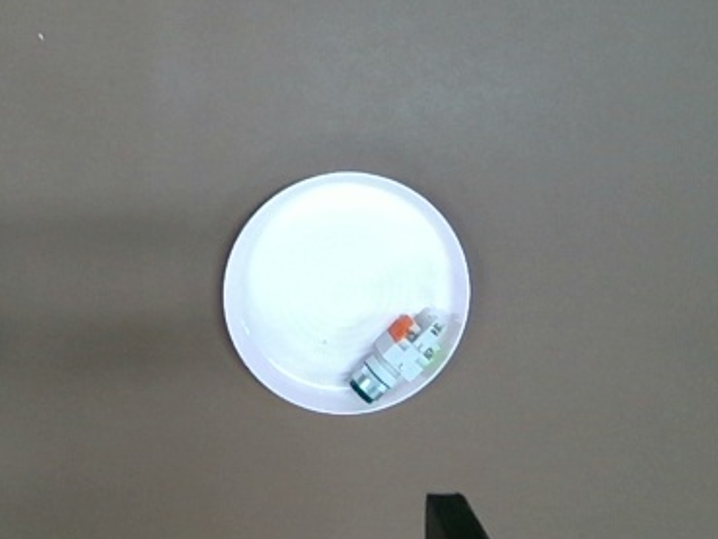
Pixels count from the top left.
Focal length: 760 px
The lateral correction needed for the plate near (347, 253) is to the right.
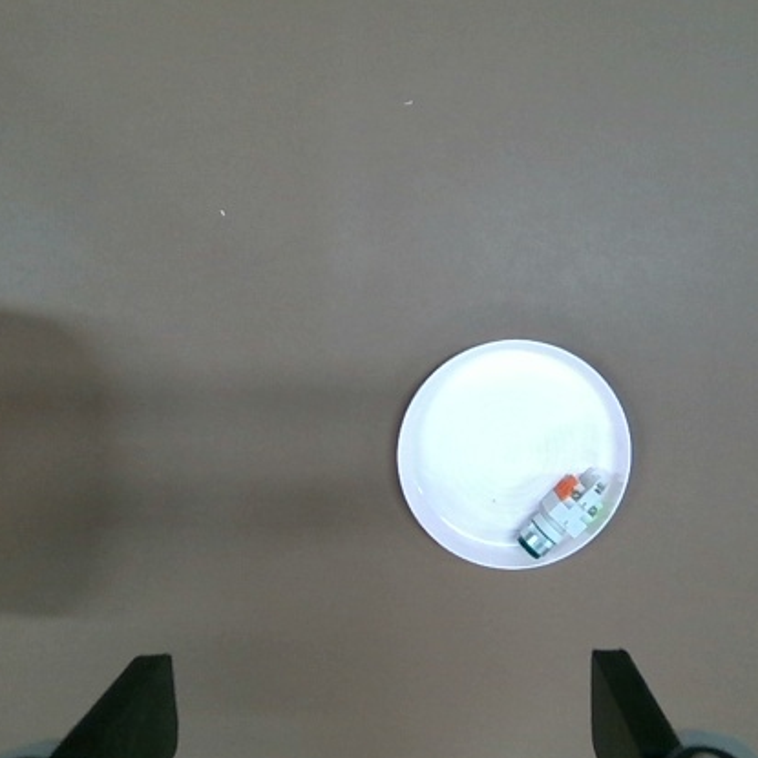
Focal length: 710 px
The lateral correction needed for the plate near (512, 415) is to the right.
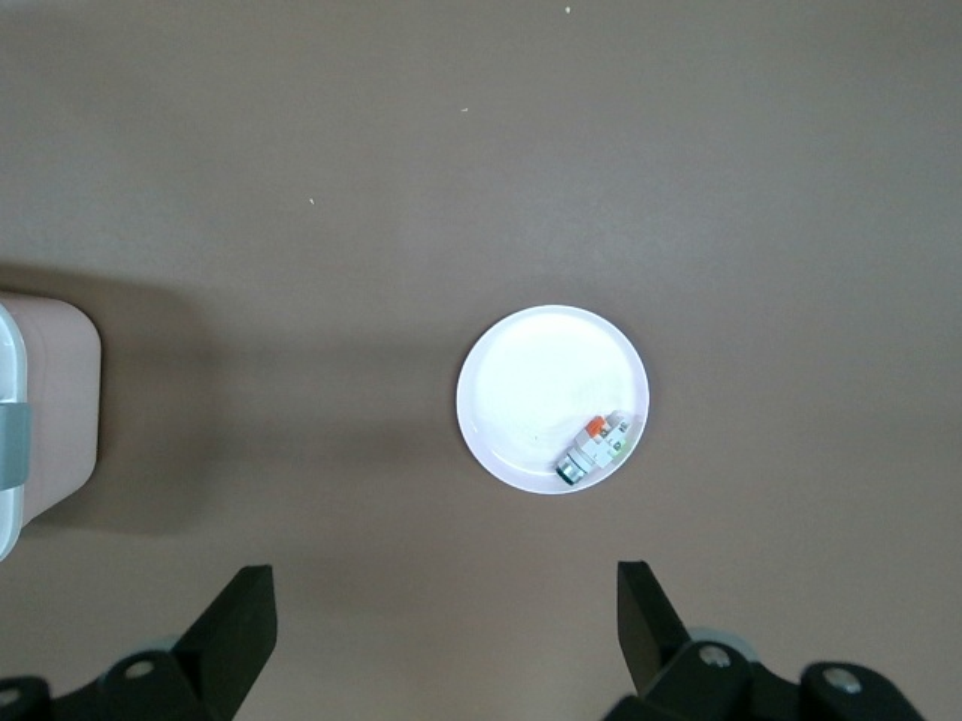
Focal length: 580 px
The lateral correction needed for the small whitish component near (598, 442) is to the right.
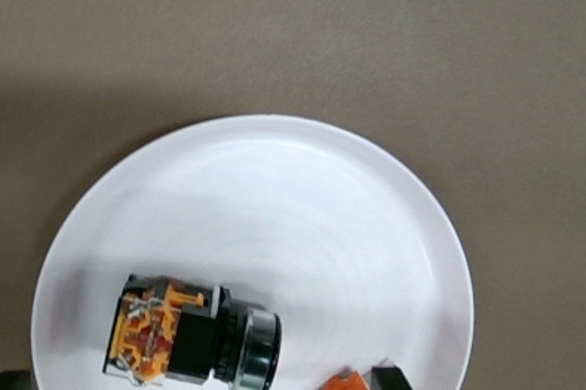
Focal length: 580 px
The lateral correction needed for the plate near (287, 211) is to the right.
